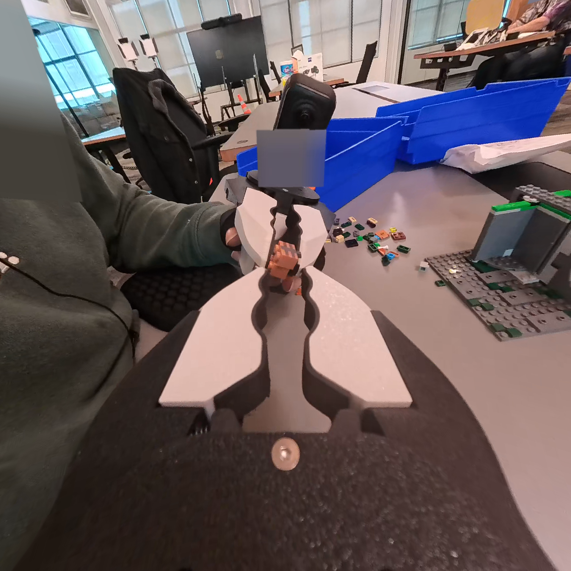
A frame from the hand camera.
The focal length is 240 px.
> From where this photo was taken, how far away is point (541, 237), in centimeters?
24
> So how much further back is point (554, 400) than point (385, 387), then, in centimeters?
11
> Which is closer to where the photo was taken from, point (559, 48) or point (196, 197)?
point (196, 197)
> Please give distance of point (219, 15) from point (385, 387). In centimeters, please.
744
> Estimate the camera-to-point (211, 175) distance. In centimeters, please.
129
